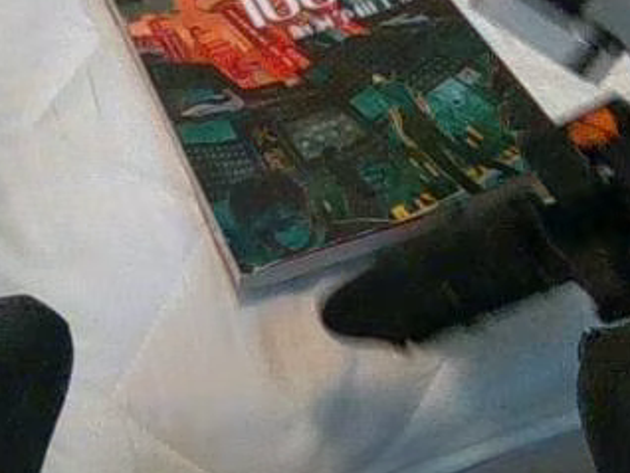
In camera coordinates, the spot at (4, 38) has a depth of 37.7 centimetres.
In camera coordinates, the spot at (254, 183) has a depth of 32.5 centimetres.
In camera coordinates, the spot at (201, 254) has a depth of 31.5 centimetres.
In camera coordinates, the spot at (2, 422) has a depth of 7.6 centimetres.
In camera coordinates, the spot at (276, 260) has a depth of 30.6 centimetres.
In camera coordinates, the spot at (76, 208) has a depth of 32.1 centimetres.
